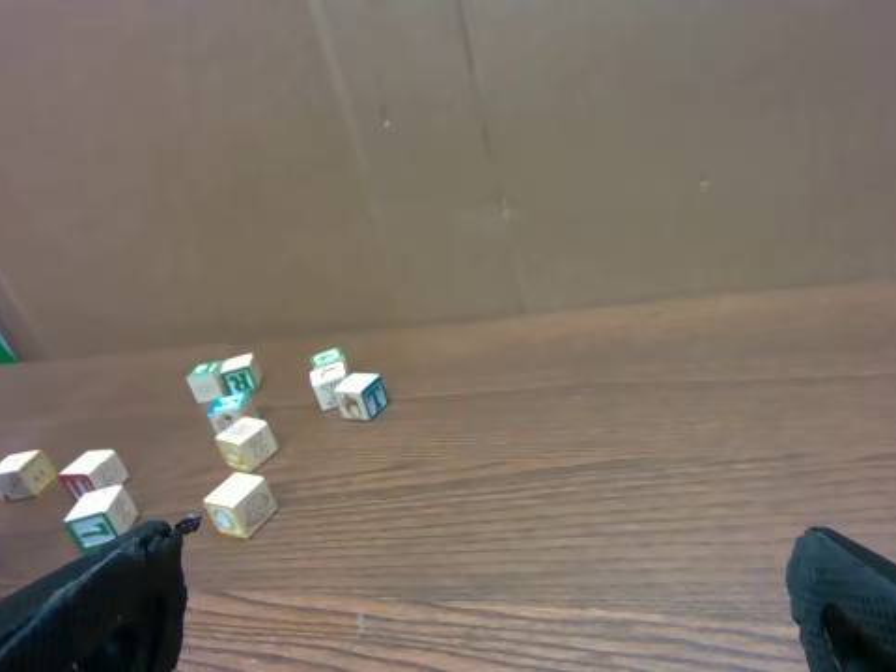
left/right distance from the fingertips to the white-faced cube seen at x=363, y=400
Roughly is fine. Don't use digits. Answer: left twelve centimetres
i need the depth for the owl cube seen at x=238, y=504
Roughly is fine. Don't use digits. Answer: forty centimetres
